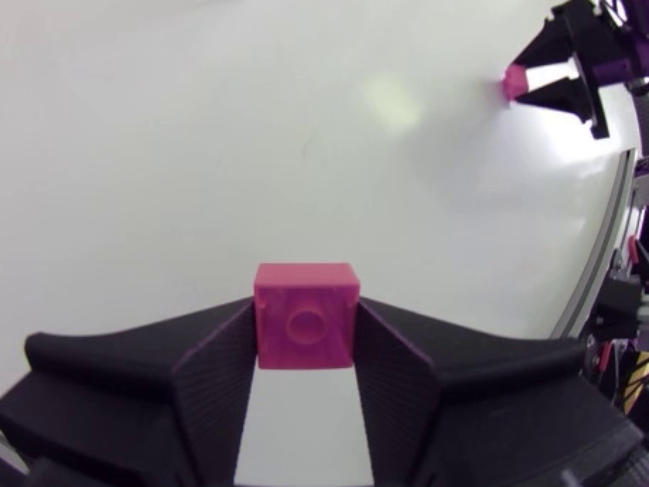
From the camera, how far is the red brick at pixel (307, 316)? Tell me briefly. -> Roughly 9.7 cm.
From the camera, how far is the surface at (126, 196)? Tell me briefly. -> Roughly 19.2 cm.
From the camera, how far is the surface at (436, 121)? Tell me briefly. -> Roughly 26.4 cm.
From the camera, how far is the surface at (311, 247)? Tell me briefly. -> Roughly 22.5 cm.
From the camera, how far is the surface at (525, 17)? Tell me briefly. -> Roughly 34.6 cm.
